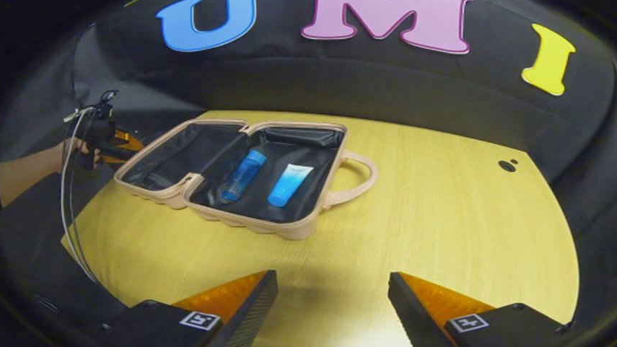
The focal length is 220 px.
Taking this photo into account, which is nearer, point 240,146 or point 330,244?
point 330,244

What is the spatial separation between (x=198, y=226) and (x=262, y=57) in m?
0.49

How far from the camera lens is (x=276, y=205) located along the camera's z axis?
39.2cm

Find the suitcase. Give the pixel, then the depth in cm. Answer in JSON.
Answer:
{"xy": [242, 177], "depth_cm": 43.4}

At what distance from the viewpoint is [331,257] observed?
29.3 centimetres

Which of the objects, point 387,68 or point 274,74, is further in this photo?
point 274,74

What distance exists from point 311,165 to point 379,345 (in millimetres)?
398

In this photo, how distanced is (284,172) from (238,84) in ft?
1.29

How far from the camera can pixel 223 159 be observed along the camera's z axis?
16.55 inches

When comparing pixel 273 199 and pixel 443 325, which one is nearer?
pixel 443 325

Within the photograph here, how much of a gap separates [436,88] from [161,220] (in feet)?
2.43

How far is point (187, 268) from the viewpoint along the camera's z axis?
0.29 meters

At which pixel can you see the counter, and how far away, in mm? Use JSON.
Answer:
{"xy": [444, 231], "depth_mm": 308}

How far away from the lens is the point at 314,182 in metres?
0.43

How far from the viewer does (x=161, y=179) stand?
399 millimetres

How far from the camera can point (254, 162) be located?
46.1 cm

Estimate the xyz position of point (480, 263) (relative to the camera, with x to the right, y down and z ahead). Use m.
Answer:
(0.286, 0.157, 0.242)

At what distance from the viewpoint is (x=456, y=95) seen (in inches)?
17.17

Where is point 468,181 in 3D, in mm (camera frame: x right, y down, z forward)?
(370, 5, 406)
